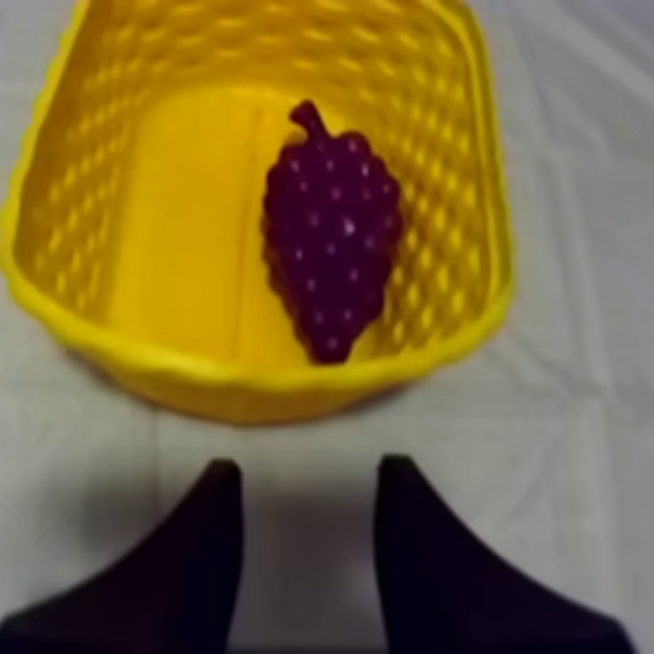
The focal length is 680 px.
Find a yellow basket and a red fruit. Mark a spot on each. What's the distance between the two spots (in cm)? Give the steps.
Yellow basket: at (185, 73), depth ≈ 34.4 cm
Red fruit: at (334, 192), depth ≈ 29.7 cm
Offset across the image ≈ 11.3 cm
Depth offset = 34.4 - 29.7 = 4.7 cm
Total distance = √(offset across the image² + depth offset²) = √(11.3² + 4.7²) = 12.2 cm
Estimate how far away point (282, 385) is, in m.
0.198
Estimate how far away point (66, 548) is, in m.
0.262
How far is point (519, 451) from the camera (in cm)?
32.1
